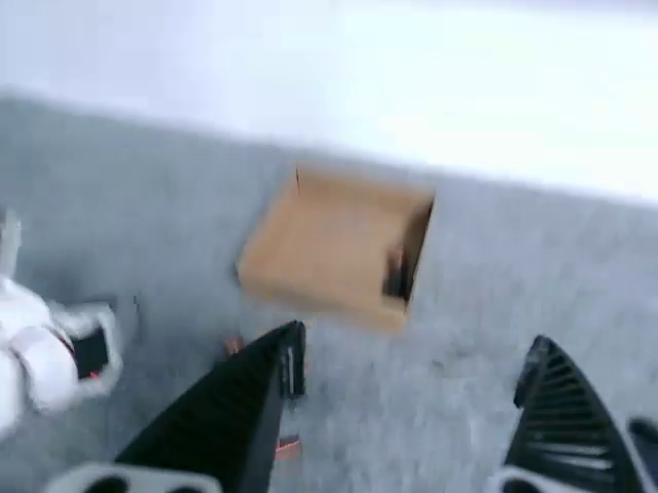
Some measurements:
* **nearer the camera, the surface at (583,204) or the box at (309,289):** The box at (309,289)
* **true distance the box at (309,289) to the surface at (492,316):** 6 in
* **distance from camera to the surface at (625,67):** 17 in
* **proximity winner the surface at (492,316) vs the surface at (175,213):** The surface at (492,316)
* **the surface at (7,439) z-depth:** 14 in
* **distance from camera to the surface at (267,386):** 4 in
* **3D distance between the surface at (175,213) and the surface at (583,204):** 17 in
